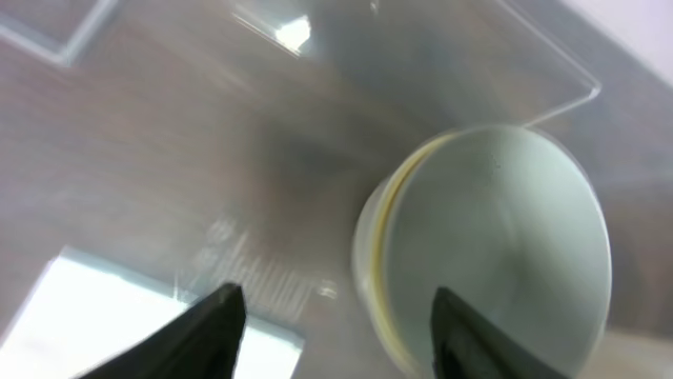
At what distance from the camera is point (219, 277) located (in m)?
0.17

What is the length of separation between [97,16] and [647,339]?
0.43 metres

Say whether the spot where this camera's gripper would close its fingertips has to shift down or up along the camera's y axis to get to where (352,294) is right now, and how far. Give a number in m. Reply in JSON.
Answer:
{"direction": "down", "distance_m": 0.025}

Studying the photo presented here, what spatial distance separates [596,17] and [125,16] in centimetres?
33.9

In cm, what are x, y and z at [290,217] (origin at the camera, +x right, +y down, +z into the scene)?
(-2.3, 1.6, 18.4)

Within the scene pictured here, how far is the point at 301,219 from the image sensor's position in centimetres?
18.5

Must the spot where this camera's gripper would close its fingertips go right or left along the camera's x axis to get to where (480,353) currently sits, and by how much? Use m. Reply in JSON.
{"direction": "right", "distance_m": 0.027}

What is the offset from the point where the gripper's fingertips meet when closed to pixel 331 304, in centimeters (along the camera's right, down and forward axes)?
(-0.1, 2.9, 9.3)

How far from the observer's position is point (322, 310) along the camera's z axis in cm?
18.6

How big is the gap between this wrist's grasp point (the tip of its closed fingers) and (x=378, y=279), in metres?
0.04

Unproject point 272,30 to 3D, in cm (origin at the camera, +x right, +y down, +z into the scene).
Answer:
(-3.3, -8.6, 18.6)

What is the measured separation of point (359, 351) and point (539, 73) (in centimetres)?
23.4

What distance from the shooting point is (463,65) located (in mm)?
229

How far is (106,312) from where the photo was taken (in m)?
0.15

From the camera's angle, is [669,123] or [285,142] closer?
[285,142]

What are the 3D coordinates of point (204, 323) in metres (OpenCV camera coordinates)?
(-0.028, 0.030, 0.074)

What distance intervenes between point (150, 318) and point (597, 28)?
0.38 m

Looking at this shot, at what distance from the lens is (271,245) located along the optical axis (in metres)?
0.18

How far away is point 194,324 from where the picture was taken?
0.07 meters

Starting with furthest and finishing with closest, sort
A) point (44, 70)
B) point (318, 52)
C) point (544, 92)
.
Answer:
point (544, 92) → point (318, 52) → point (44, 70)

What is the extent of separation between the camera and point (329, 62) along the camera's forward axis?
7.70 inches

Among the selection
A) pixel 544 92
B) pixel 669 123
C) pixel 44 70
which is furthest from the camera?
pixel 669 123

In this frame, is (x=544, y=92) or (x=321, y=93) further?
(x=544, y=92)

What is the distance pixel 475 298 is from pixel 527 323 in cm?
2.9

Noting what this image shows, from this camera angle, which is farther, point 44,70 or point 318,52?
point 318,52

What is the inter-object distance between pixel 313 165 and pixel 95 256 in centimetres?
11.2

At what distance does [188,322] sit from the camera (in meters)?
0.07
